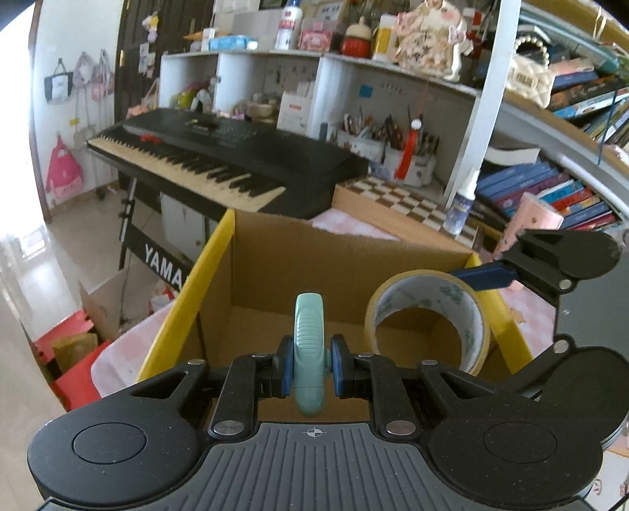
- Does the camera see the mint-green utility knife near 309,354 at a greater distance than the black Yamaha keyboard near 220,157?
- No.
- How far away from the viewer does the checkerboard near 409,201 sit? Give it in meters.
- The distance from the camera to the checkerboard near 409,201 is 0.535 m.
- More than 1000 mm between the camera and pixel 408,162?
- No.
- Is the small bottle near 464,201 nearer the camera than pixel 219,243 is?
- No.
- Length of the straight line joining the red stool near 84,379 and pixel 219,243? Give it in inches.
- The 3D distance between the red stool near 84,379 and pixel 219,243 comes to 30.0 in.
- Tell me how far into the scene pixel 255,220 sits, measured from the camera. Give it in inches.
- Relative to the camera, pixel 255,220 sits at a depth of 9.8 in.
